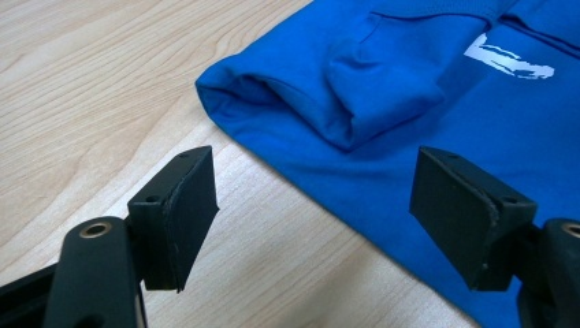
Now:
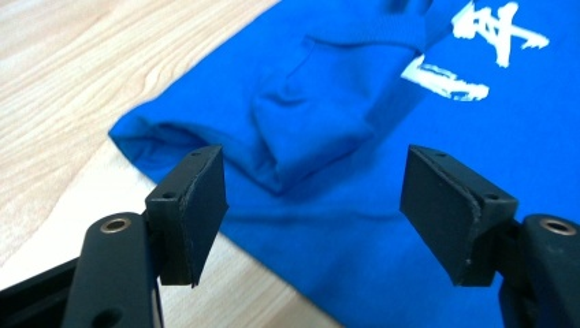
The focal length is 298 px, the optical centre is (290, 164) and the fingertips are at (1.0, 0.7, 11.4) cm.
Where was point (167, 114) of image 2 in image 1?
[251, 66]
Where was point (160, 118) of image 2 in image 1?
[245, 69]
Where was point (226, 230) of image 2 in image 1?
[298, 180]
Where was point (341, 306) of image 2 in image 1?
[410, 256]
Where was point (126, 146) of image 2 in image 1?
[208, 97]
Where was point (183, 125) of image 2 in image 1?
[265, 77]
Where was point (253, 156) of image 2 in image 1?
[325, 114]
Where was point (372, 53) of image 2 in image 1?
[444, 24]
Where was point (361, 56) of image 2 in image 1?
[432, 27]
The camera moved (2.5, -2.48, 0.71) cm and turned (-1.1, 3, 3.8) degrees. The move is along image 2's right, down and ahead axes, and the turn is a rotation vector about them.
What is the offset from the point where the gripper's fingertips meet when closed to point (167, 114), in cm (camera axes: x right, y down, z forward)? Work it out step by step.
Match in image 1: (251, 66)
Lens distortion: small
Without the rotation = (251, 66) rotated by (1.1, -3, -3.8) degrees = (228, 62)
Shift in x = 228 - 167 = 61 px
Pixels from centre = 228 - 290 = -62 px
Depth = (focal length * move right - pixels from centre * move ahead) / shift = (298 * 2.5 - (-62) * 0.71) / 61 = (745 - (-44.02)) / 61 = 789.02 / 61 = 12.9 cm
Right of the camera = (x - centre x) * depth / focal length = (167 - 290) * 12.9 / 298 = -5.3 cm
Down from the camera = (y - centre y) * depth / focal length = (114 - 164) * 12.9 / 298 = -2.2 cm
From the fingertips = (right, down, depth) - fingertips = (-5.3, -2.2, 12.9) - (1.0, 0.7, 11.4) = (-6.3, -2.9, 1.5) cm
If I closed now, would that point be between the fingertips? no
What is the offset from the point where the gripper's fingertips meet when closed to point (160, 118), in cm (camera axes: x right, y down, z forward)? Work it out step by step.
Match in image 1: (245, 69)
Lens distortion: small
Without the rotation = (245, 69) rotated by (1.1, -3, -3.8) degrees = (222, 65)
Shift in x = 222 - 160 = 62 px
Pixels from centre = 222 - 290 = -68 px
Depth = (focal length * move right - pixels from centre * move ahead) / shift = (298 * 2.5 - (-68) * 0.71) / 62 = (745 - (-48.28)) / 62 = 793.28 / 62 = 12.8 cm
Right of the camera = (x - centre x) * depth / focal length = (160 - 290) * 12.8 / 298 = -5.6 cm
Down from the camera = (y - centre y) * depth / focal length = (118 - 164) * 12.8 / 298 = -2.0 cm
From the fingertips = (right, down, depth) - fingertips = (-5.6, -2.0, 12.8) - (1.0, 0.7, 11.4) = (-6.6, -2.7, 1.4) cm
If I closed now, would that point be between the fingertips? no
